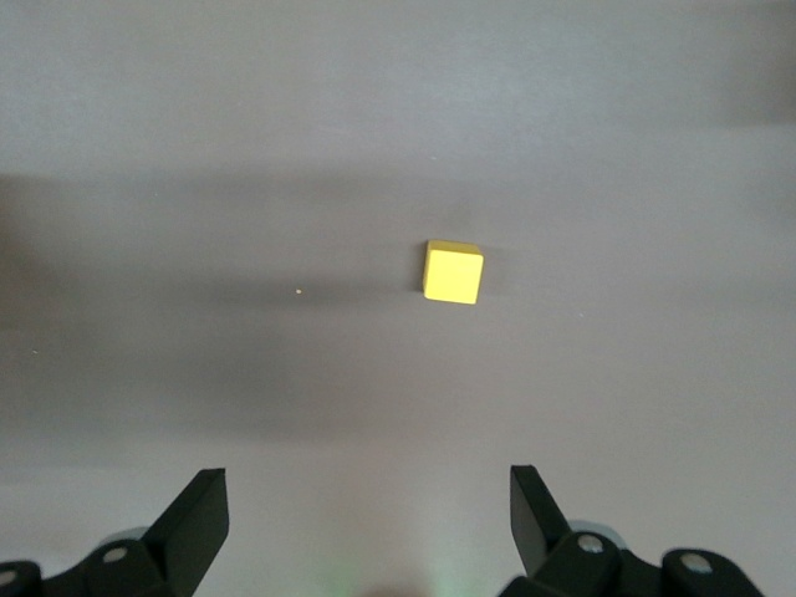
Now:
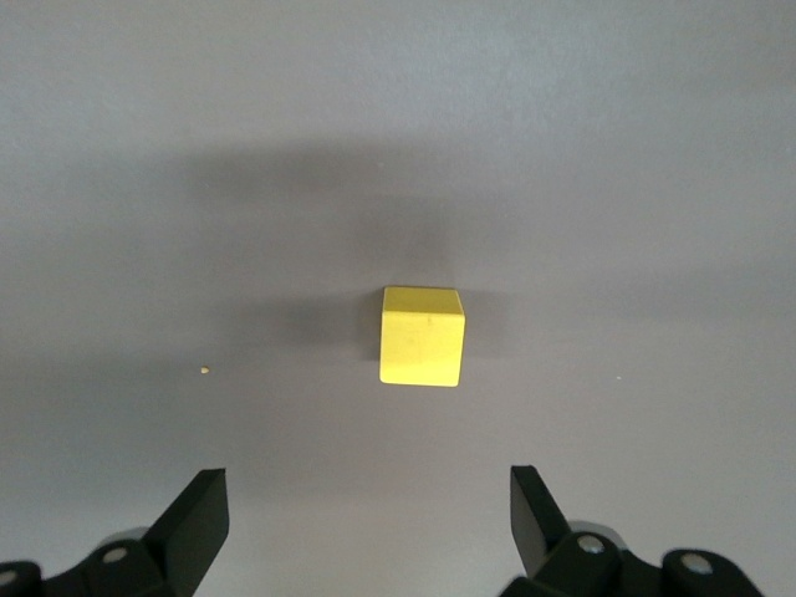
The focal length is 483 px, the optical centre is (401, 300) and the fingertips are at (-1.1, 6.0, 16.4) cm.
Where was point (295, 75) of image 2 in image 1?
[384, 98]
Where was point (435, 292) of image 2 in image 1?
[463, 244]
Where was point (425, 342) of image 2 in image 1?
[455, 271]
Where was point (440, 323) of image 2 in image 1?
[467, 259]
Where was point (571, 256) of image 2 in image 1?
[555, 228]
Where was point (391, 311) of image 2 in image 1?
[433, 249]
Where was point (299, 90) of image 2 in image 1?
[385, 107]
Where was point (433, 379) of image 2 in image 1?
[458, 298]
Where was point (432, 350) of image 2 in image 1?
[460, 277]
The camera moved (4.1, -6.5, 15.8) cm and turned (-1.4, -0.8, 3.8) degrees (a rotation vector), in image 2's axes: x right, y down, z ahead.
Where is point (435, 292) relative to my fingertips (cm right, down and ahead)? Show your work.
Same point in image 1: (463, 244)
Lens distortion: small
Corrected for the turn = (463, 244) rotated by (1.4, 0.8, -3.8) degrees = (466, 228)
Parallax in y = 228 - 292 = -64 px
Pixels from centre = 228 - 300 = -72 px
Depth = (focal length * move down - pixels from centre * move ahead) / parallax = (483 * (-6.5) - (-72) * 15.8) / (-64) = (-3139.5 - (-1137.6)) / (-64) = -2001.9 / (-64) = 31.3 cm
Right of the camera = (x - centre x) * depth / focal length = (435 - 401) * 31.3 / 483 = 2.2 cm
Down from the camera = (y - centre y) * depth / focal length = (292 - 300) * 31.3 / 483 = -0.5 cm
Offset = (right, down, depth) - fingertips = (2.2, -0.5, 31.3) - (-1.1, 6.0, 16.4) = (3.3, -6.5, 14.9) cm
Would closing now pinch that exact spot? no
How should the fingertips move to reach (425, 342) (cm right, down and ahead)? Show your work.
Same point in image 1: (455, 271)
Lens distortion: small
Corrected for the turn = (455, 271) rotated by (1.4, 0.8, -3.8) degrees = (460, 255)
Parallax in y = 255 - 342 = -87 px
Pixels from centre = 255 - 300 = -45 px
Depth = (focal length * move down - pixels from centre * move ahead) / parallax = (483 * (-6.5) - (-45) * 15.8) / (-87) = (-3139.5 - (-711)) / (-87) = -2428.5 / (-87) = 27.9 cm
Right of the camera = (x - centre x) * depth / focal length = (425 - 401) * 27.9 / 483 = 1.4 cm
Down from the camera = (y - centre y) * depth / focal length = (342 - 300) * 27.9 / 483 = 2.4 cm
Offset = (right, down, depth) - fingertips = (1.4, 2.4, 27.9) - (-1.1, 6.0, 16.4) = (2.5, -3.6, 11.5) cm
Would closing now pinch that exact spot? no
